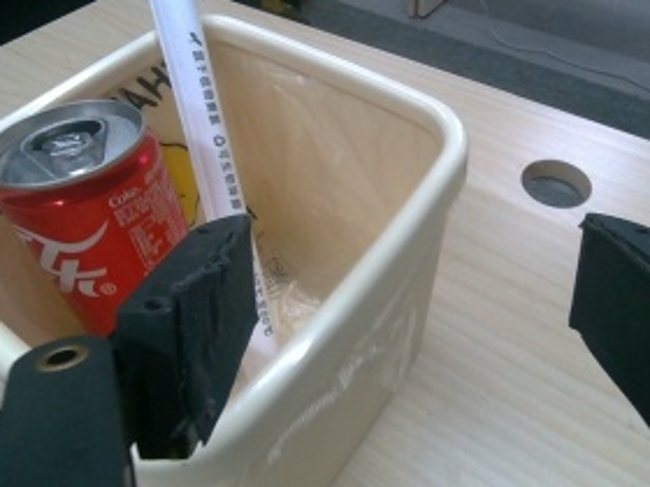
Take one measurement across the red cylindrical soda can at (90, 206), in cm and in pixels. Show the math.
Actual size ≈ 5.3 cm
Opposite edges: (33, 248), (162, 156)
Size in pixels = sqrt((162 - 33)^2 + (248 - 156)^2) = 158 px
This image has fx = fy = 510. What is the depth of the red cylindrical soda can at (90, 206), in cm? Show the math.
Distance from the camera = focal length * actual size / size in pixels = 510 * 5.3 / 158 = 17.1 cm
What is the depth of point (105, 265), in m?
0.180
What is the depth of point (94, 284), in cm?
18.4
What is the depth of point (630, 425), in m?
0.254
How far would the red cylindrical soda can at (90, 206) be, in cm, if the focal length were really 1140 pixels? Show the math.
Distance from the camera = focal length * actual size / size in pixels = 1140 * 5.3 / 158 = 38.2 cm
